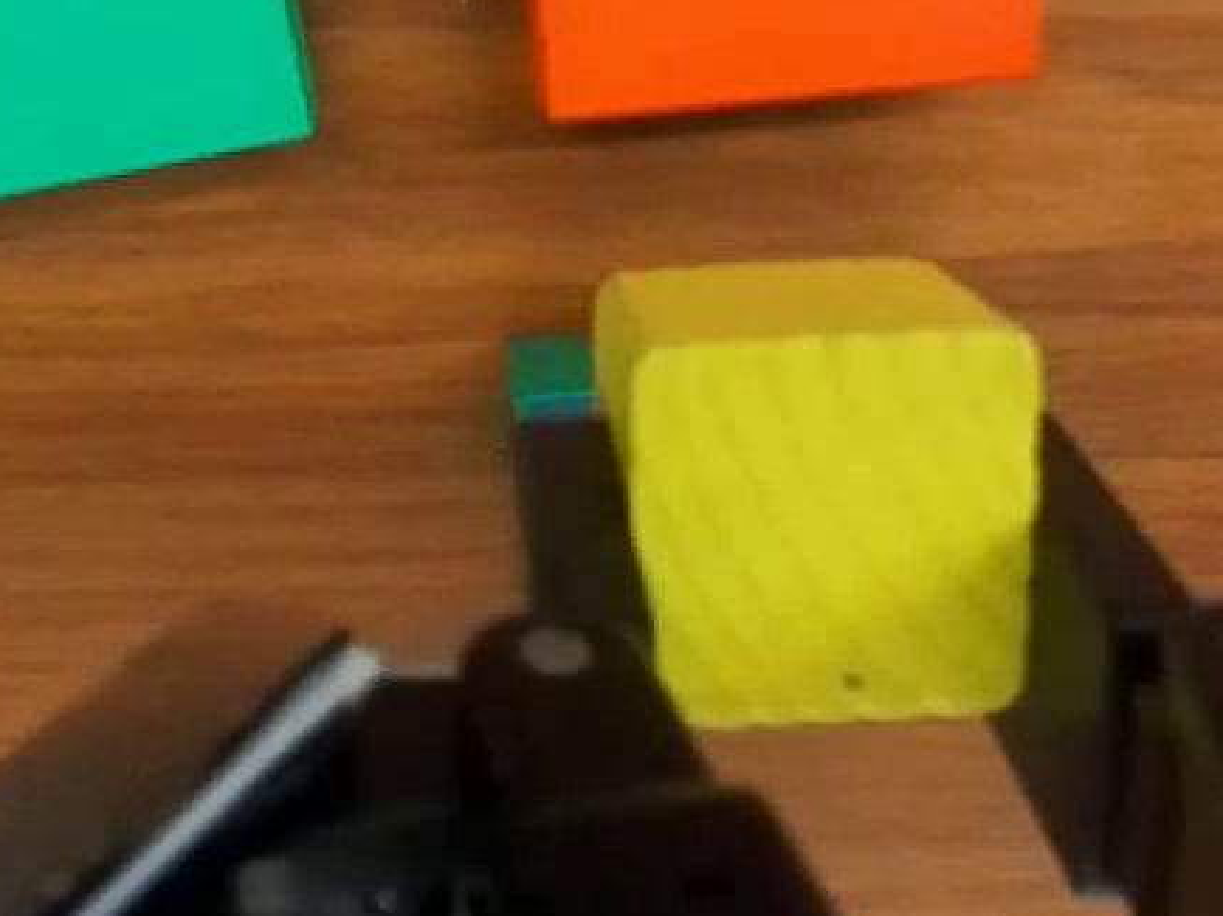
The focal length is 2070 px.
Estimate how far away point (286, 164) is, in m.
0.283
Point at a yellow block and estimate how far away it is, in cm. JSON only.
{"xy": [832, 511], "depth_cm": 15.4}
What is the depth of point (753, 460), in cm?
15.3
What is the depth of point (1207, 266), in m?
0.287
